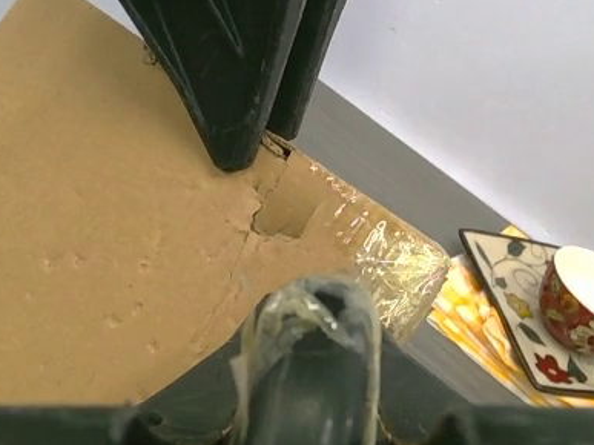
| distant one of the surface at (91, 344), the surface at (405, 59) | the surface at (405, 59) |
| the surface at (258, 60)/the surface at (450, 80) farther from lens | the surface at (450, 80) |
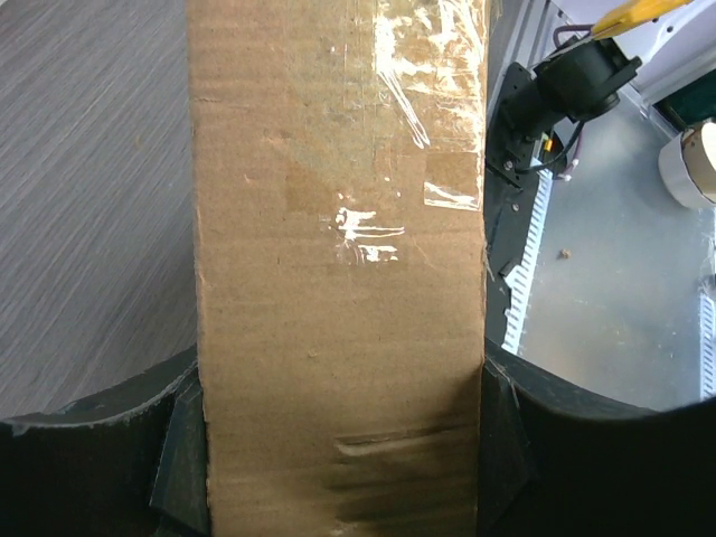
| distant one of the surface at (572, 431), the surface at (643, 370) | the surface at (643, 370) |
| the surface at (209, 293)/the surface at (129, 339) farther from lens | the surface at (129, 339) |
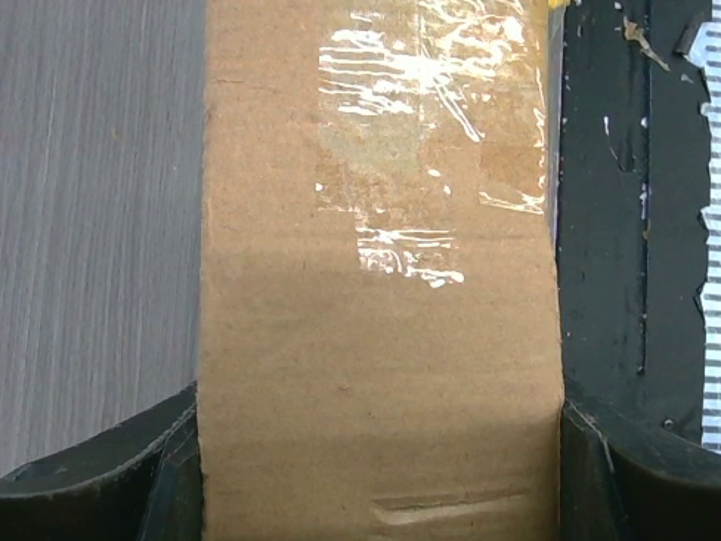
| distant one of the surface at (50, 132), the surface at (290, 110) | the surface at (50, 132) |
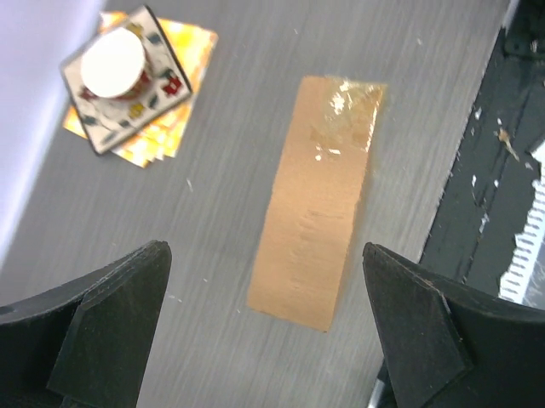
| distant one of the surface at (86, 229), the surface at (110, 385) | the surface at (86, 229) |
